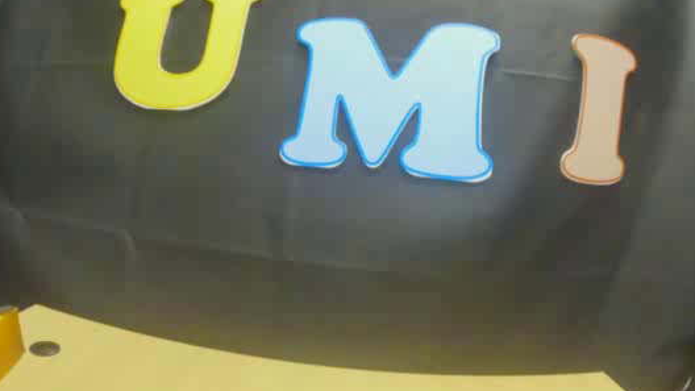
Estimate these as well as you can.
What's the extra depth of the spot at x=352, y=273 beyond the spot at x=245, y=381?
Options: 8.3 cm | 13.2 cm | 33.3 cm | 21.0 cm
13.2 cm

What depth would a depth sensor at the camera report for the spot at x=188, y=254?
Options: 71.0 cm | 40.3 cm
71.0 cm

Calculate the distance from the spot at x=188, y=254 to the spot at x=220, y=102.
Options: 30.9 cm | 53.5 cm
30.9 cm

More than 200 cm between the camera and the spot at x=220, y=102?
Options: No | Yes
No

